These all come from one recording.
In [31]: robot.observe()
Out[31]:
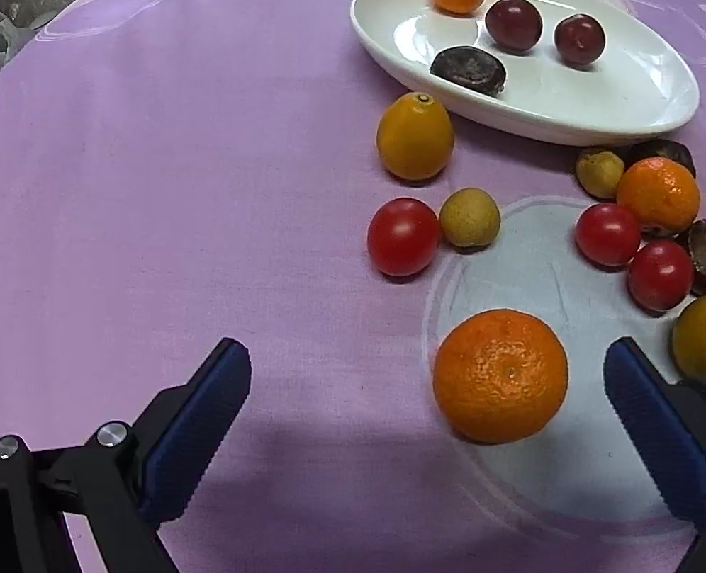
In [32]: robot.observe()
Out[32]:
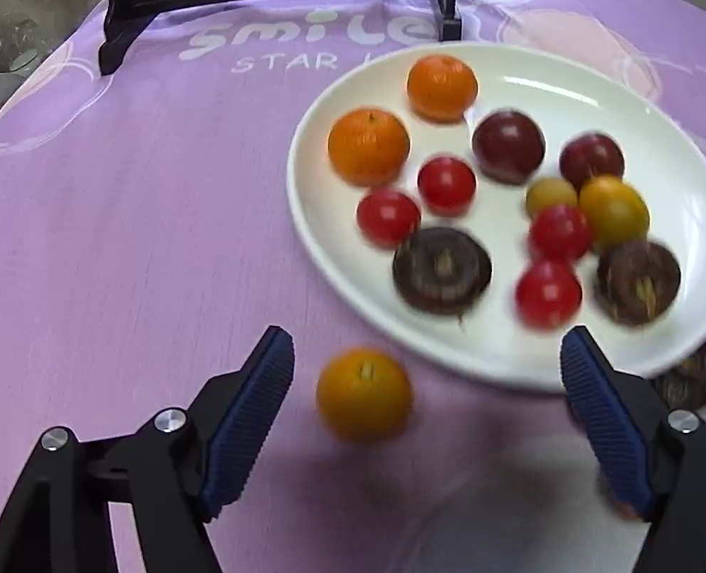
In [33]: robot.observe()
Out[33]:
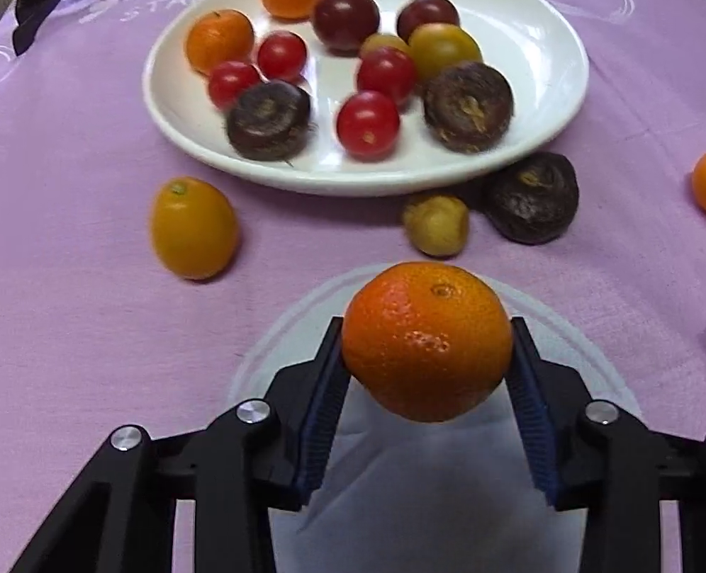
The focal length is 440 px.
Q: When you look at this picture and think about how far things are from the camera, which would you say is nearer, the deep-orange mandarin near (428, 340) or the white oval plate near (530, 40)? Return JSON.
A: {"estimate": "deep-orange mandarin"}
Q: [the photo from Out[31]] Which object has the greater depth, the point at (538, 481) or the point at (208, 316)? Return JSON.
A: {"estimate": "point at (208, 316)"}
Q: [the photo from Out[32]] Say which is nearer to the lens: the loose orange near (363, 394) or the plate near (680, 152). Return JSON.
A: {"estimate": "loose orange"}
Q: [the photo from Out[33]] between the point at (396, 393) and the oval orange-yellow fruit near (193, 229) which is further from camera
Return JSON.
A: {"estimate": "oval orange-yellow fruit near (193, 229)"}
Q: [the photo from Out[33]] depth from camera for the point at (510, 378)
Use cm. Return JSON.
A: {"estimate_cm": 10.4}
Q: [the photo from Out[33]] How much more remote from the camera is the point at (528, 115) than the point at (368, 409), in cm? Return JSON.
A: {"estimate_cm": 4.6}
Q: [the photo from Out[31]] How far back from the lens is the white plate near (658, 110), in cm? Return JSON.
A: {"estimate_cm": 22.5}
